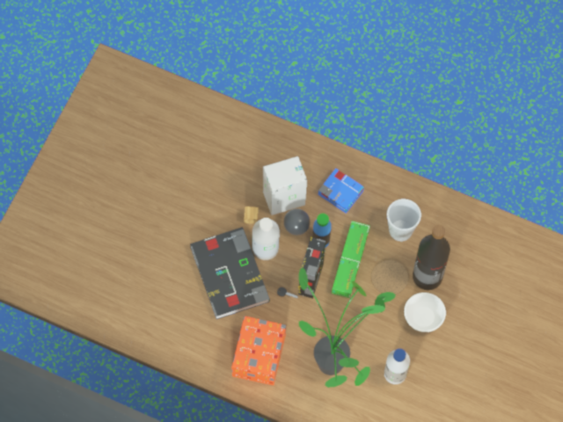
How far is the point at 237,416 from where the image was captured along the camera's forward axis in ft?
17.337

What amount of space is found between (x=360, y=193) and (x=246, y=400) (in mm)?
609

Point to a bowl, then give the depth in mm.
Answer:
(425,312), 4496 mm

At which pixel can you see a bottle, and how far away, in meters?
(322,229), 4.457 meters

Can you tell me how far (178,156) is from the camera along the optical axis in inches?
183.22

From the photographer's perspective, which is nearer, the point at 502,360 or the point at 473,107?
the point at 502,360

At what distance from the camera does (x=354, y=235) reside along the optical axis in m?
4.539

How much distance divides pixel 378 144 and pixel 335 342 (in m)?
1.433

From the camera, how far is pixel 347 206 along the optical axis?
15.014ft

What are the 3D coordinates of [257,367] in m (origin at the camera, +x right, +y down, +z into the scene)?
(-0.058, 0.375, 4.359)

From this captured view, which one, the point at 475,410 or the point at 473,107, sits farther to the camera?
the point at 473,107

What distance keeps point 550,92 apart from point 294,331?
1.611 metres

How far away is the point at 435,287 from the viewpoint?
4.515 meters

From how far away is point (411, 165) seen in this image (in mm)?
5599

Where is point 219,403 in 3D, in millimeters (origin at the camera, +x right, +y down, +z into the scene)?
(-180, 558, 5299)

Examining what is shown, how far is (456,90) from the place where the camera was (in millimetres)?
5701

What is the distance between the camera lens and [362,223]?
4.552 m

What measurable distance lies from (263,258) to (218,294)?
0.493 feet
